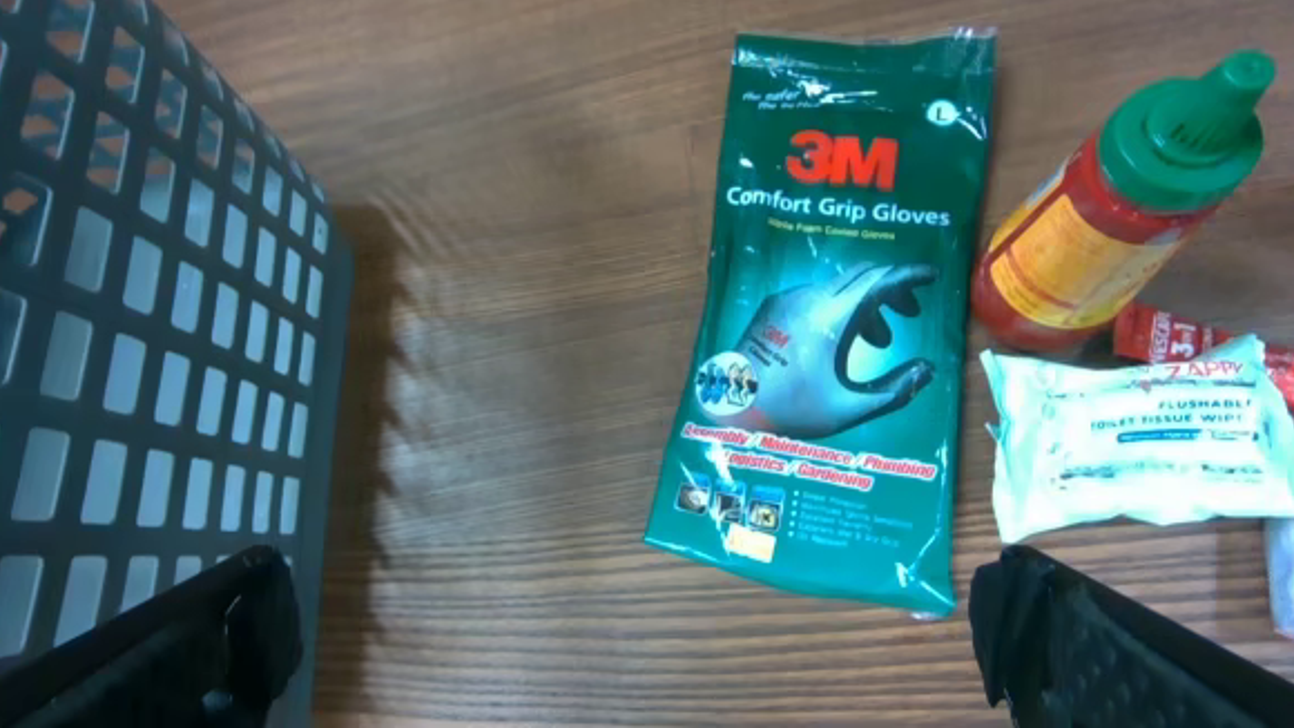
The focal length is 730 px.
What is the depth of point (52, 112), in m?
0.226
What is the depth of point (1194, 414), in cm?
29.4
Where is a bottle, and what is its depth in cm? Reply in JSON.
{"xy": [1078, 248], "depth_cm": 26.0}
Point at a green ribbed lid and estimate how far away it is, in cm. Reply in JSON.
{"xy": [1183, 137], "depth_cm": 21.0}
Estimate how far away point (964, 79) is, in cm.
37.8
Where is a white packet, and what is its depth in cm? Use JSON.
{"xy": [1163, 445], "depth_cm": 29.6}
